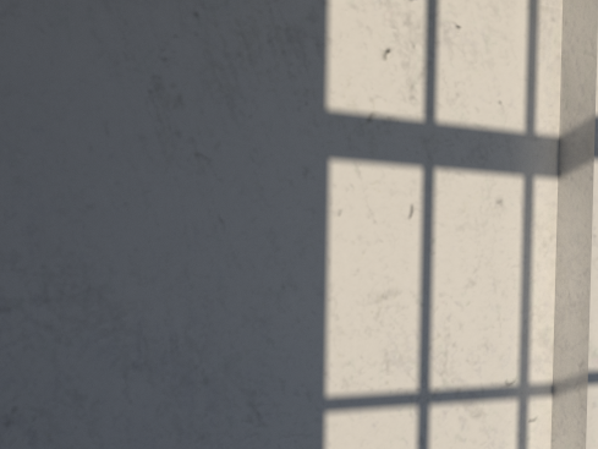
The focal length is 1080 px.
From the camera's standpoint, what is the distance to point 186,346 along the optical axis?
246 centimetres

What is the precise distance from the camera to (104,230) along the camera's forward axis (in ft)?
7.77

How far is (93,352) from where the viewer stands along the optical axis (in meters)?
2.34

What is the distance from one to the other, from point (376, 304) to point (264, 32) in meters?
0.72

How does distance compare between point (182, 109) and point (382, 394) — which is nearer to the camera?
point (182, 109)

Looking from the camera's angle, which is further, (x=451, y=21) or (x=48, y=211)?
(x=451, y=21)

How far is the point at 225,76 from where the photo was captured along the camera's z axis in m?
2.54

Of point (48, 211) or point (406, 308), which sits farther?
point (406, 308)

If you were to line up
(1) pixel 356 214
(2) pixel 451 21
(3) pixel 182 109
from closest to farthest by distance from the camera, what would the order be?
(3) pixel 182 109 → (1) pixel 356 214 → (2) pixel 451 21

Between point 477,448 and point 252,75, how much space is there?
1.18 m

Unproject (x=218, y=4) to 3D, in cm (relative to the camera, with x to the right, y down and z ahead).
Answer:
(-18, -50, 253)

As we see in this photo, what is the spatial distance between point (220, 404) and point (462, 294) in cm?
77

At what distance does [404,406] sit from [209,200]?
2.51 ft

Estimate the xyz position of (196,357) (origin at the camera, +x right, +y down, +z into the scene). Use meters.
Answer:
(-0.24, 0.31, 2.47)

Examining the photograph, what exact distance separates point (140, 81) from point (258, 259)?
1.61ft

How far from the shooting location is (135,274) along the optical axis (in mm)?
2402

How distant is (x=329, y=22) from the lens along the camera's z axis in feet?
8.84

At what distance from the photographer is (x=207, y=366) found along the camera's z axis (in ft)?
8.16

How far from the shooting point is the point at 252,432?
255 cm

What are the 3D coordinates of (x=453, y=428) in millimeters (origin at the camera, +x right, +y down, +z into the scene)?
(415, 549, 2870)

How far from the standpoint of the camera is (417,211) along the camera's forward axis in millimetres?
2823

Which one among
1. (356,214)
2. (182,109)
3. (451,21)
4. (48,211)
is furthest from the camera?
(451,21)

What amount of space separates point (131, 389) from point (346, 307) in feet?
1.97
